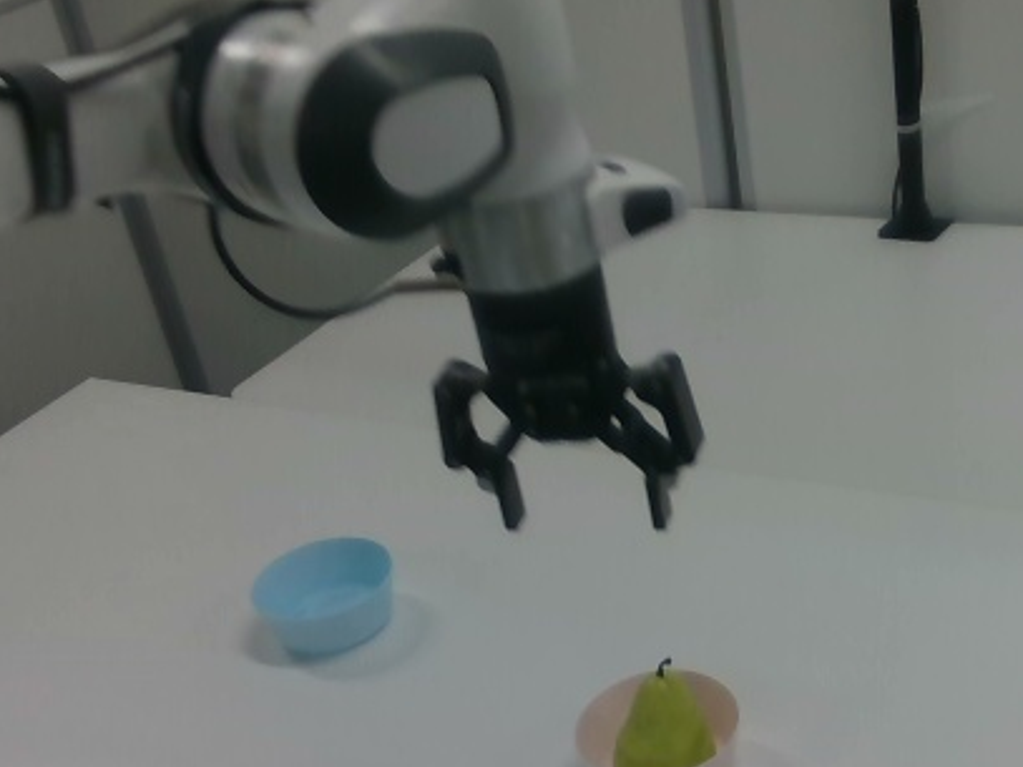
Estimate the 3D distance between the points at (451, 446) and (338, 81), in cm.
26.8
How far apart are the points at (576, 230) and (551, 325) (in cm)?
5.2
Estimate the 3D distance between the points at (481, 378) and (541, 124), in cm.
16.8
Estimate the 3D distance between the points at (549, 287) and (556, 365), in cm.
4.2
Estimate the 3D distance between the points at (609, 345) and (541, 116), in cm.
13.6
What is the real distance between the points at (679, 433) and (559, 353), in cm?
8.4
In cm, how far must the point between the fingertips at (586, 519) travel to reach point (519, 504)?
4.4
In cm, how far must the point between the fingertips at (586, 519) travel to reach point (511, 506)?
4.5
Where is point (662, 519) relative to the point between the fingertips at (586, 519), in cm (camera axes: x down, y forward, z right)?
0.0, -2.3, 4.5
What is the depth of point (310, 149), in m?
0.660
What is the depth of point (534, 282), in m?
0.790
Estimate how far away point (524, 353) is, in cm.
80.5
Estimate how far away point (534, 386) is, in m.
0.848
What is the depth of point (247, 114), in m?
0.678
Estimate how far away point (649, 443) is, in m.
0.876
